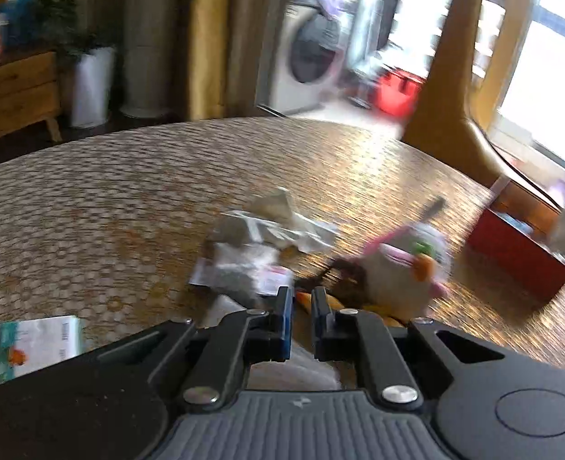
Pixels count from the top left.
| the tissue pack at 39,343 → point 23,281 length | 10.3 centimeters |
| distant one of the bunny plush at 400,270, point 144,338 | the bunny plush at 400,270 |
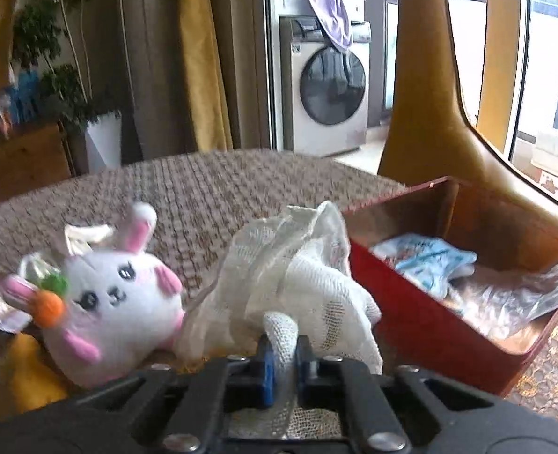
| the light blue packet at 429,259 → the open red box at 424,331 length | 9.8 centimeters |
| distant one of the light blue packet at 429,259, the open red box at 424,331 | the light blue packet |
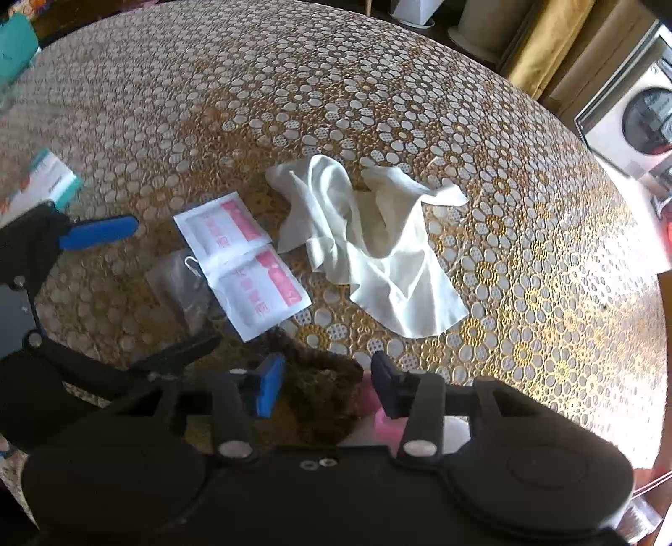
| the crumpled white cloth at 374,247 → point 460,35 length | 154.2 centimeters |
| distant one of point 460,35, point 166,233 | point 460,35 |
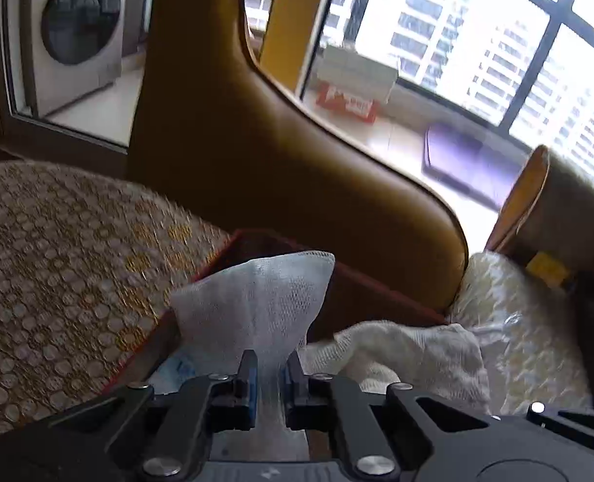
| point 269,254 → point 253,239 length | 1.4 centimeters |
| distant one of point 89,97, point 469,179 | point 469,179 |
